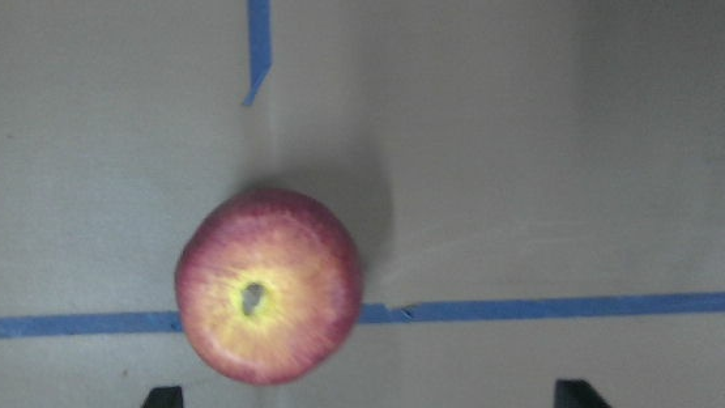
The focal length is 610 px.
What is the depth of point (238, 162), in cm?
28.0
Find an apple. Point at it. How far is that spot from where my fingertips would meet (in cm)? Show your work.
Where the fingertips would meet: at (364, 396), depth ≈ 16.0 cm
Apple: at (269, 288), depth ≈ 22.6 cm
Ahead = object depth - fingertip depth = 22.6 - 16.0 = 6.6 cm
Right of the fingertips ≈ -3.1 cm
Down from the fingertips ≈ -1.7 cm
Total distance = √(ahead² + right² + down²) = √(6.6² + (-3.1)² + (-1.7)²) = 7.5 cm
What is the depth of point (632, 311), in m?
0.290
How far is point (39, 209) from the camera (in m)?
0.281
